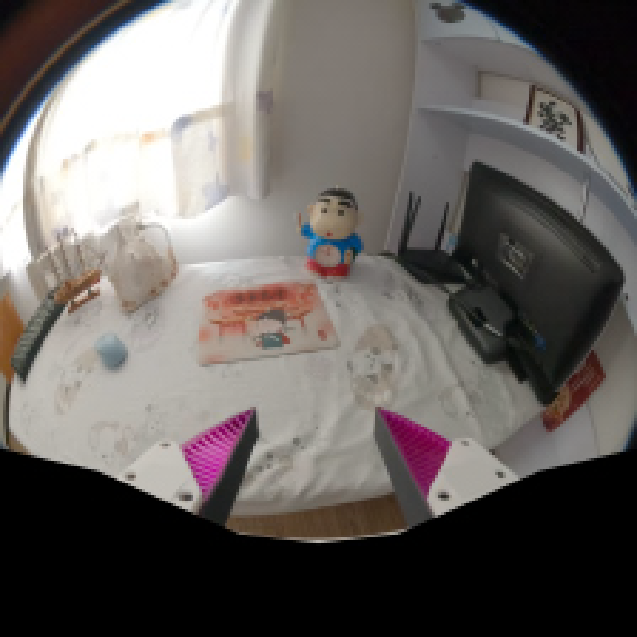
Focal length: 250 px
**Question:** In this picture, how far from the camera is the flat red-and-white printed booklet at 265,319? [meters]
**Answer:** Maybe 0.493m.

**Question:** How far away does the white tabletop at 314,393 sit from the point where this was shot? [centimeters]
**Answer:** Depth: 38.7cm.

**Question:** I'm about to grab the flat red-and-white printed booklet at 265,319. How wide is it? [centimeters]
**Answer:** About 25.8cm across.

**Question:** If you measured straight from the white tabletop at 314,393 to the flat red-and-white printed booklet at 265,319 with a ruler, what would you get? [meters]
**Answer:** 0.187m or so.

